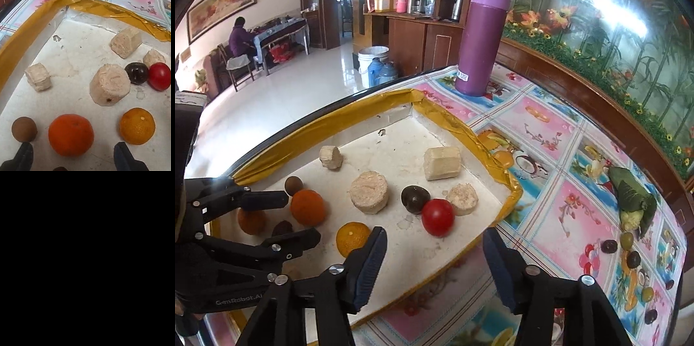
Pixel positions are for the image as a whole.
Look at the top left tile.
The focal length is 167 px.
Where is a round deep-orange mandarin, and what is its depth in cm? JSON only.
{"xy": [70, 138], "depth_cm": 11.6}
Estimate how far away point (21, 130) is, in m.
0.124
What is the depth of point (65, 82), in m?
0.172
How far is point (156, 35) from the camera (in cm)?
20.0
